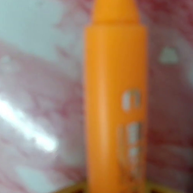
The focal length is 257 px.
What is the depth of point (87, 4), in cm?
8.8
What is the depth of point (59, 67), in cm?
9.1
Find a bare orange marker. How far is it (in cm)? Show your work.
Pixel: (114, 74)
Endpoints: (84, 100), (147, 100)
Span in pixels = 147 − 84 = 63 px
True span ≈ 1.5 cm
Distance from the camera = focal length × true span ÷ span in pixels = 257 × 1.5 ÷ 63 = 6.1 cm
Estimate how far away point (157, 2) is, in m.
0.087
